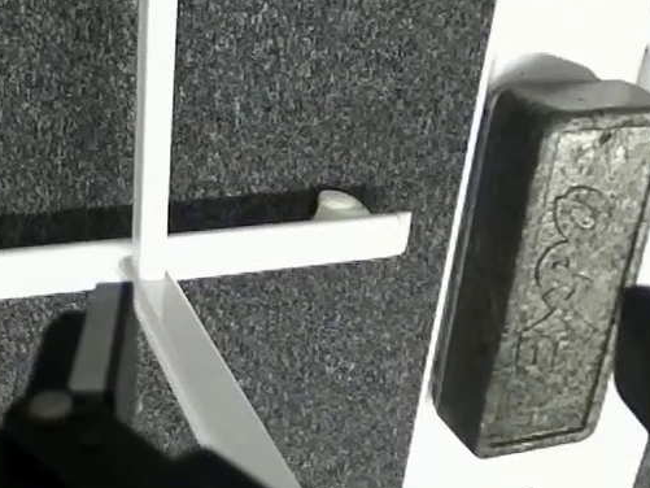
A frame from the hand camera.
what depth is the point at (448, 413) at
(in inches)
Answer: The camera is 12.9 inches from the point at (448, 413).
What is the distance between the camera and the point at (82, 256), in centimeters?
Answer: Looks like 99.7 centimeters.
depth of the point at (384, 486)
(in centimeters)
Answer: 153.2 centimeters.
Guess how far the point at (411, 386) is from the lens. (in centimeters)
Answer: The depth is 145.8 centimeters.
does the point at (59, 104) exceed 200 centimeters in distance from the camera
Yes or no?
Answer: no
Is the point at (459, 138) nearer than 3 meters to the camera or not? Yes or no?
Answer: yes
